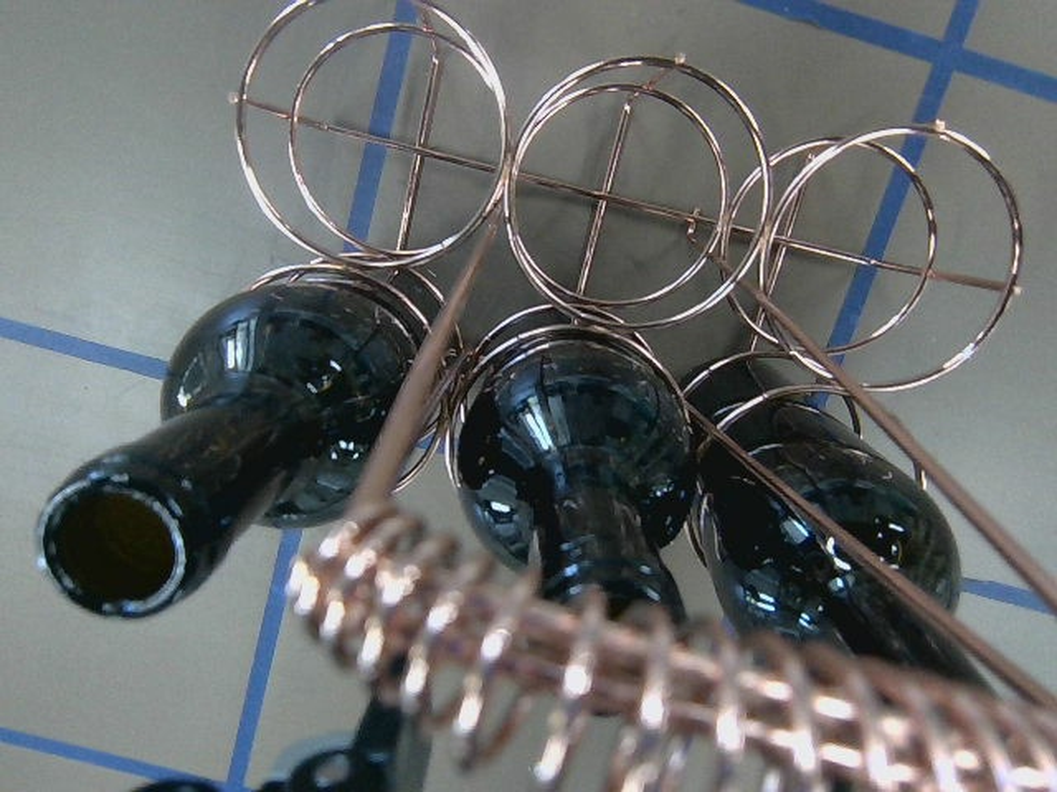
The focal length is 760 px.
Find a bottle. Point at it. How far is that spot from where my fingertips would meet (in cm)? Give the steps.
Where the fingertips would meet: at (590, 677), depth ≈ 16.0 cm
Bottle: at (284, 378), depth ≈ 19.0 cm
Ahead = object depth − fingertip depth = 19.0 − 16.0 = 3.0 cm
Right of the fingertips ≈ -7.4 cm
Down from the fingertips ≈ -6.3 cm
Straight-line distance = √(ahead² + right² + down²) = √(3.0² + (-7.4)² + (-6.3)²) = 10.2 cm
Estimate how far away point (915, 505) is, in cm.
22.0
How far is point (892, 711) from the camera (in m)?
0.12
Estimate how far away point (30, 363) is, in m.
0.38
